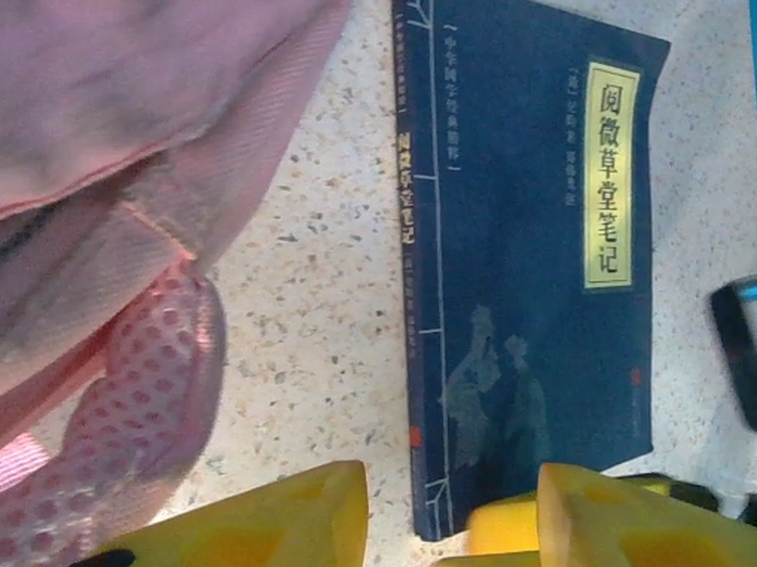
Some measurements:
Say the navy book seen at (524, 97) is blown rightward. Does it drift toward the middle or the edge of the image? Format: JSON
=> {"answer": "the edge"}
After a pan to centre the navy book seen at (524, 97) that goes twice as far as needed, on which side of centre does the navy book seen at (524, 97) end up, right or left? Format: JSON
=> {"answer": "left"}
